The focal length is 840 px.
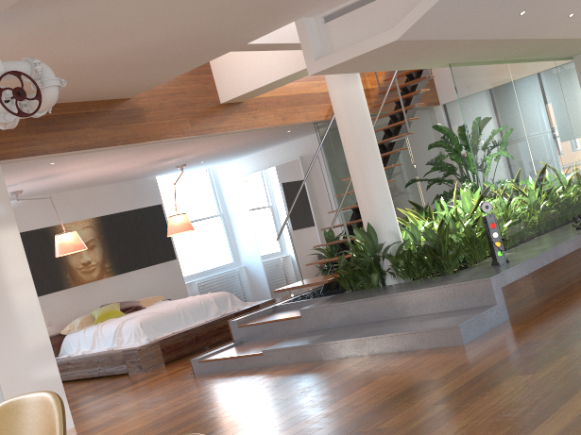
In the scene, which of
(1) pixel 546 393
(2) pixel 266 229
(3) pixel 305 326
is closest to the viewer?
(1) pixel 546 393

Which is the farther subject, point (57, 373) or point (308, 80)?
point (308, 80)

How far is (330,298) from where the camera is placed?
809 cm

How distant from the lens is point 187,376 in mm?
8087

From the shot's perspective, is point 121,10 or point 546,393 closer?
point 546,393

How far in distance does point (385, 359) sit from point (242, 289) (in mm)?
7505

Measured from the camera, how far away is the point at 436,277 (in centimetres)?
741

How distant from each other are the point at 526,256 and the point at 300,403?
274 centimetres

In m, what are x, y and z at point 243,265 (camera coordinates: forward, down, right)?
(13.85, 0.79, -0.77)

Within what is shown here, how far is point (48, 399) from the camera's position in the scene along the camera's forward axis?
384 cm

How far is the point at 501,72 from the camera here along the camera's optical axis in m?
8.68

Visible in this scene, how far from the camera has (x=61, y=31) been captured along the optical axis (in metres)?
5.42

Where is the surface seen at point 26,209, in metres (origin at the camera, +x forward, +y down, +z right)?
(11.16, -0.09, -3.39)

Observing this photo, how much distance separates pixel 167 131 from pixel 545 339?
4.42 m

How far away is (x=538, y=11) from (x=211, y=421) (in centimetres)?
435

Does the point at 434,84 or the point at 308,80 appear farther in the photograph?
the point at 434,84

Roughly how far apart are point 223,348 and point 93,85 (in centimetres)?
280

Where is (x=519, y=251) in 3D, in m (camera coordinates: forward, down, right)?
(7.76, 0.32, 2.15)

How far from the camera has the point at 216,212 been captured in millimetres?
13846

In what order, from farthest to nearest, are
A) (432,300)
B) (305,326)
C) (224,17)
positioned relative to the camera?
(305,326), (432,300), (224,17)

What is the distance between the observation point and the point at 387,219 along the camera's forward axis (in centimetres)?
790

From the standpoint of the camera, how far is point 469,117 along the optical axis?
8.04 m

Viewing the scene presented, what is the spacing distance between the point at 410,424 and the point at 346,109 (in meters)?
4.14
